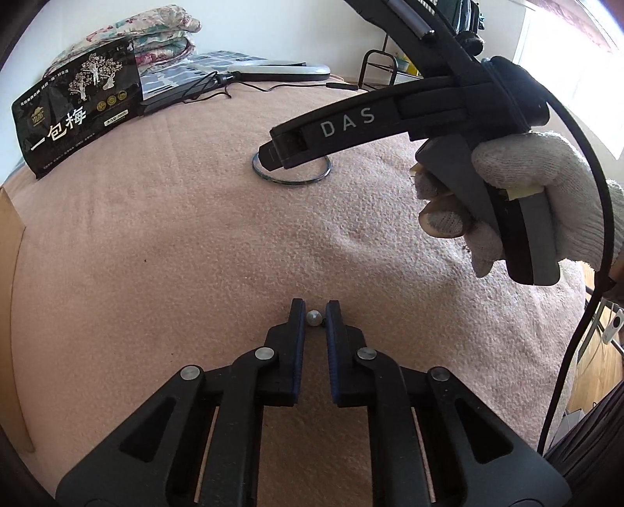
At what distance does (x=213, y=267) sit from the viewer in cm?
13.1

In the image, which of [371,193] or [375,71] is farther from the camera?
[375,71]

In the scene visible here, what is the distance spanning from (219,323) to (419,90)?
13.7 centimetres

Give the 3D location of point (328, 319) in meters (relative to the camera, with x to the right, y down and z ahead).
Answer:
(0.007, 0.033, 0.104)

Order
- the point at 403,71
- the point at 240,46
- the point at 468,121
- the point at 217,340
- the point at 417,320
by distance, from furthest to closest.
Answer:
1. the point at 403,71
2. the point at 240,46
3. the point at 417,320
4. the point at 217,340
5. the point at 468,121

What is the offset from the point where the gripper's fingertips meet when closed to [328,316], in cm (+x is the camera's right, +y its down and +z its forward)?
(0.7, -0.2, -2.3)

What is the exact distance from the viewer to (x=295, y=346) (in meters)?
0.083

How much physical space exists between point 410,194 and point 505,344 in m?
0.151

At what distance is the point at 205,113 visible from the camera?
27.5 centimetres

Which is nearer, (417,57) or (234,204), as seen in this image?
(417,57)

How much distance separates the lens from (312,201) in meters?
0.176

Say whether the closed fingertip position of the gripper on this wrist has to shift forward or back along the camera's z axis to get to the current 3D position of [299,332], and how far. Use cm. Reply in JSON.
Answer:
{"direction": "back", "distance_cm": 3.9}

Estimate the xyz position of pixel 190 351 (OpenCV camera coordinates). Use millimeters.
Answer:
(-60, 52, 99)

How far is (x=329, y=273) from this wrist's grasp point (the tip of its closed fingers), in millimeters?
23

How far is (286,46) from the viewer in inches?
50.82

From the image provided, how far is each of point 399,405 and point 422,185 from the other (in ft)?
0.422

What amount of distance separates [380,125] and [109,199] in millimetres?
221

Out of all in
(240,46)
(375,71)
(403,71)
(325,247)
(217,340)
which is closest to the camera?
(217,340)

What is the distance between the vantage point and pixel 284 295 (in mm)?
127

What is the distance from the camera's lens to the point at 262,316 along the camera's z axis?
11.8 cm

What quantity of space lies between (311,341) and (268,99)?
0.356m

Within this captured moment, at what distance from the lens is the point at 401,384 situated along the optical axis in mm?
60

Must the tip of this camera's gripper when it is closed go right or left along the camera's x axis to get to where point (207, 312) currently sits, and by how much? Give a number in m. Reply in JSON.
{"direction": "left", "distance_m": 0.055}

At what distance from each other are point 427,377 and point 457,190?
0.104m

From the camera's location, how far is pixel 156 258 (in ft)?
0.419

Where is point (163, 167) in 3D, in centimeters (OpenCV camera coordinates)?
(-14.1, -7.4, 18.8)

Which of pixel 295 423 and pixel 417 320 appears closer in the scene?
pixel 295 423
